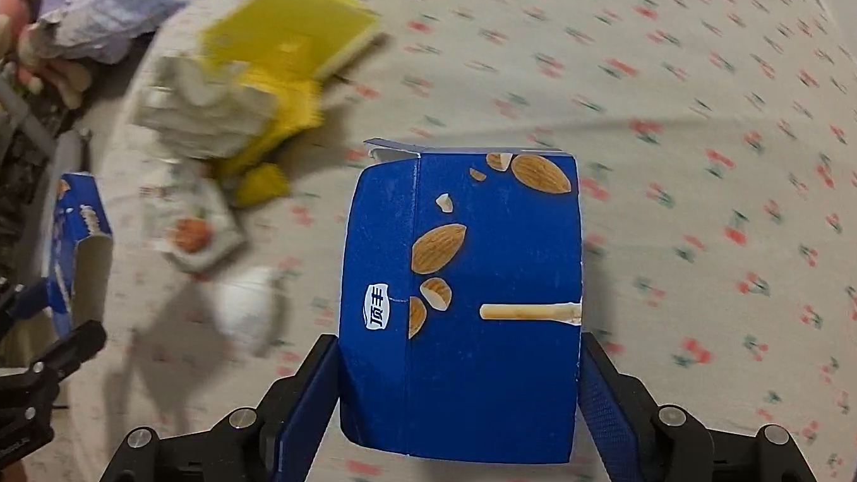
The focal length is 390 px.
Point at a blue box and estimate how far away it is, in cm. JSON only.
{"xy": [443, 378], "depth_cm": 10.4}
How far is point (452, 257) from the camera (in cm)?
11.0
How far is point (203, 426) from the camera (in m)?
0.175
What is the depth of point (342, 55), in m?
0.215
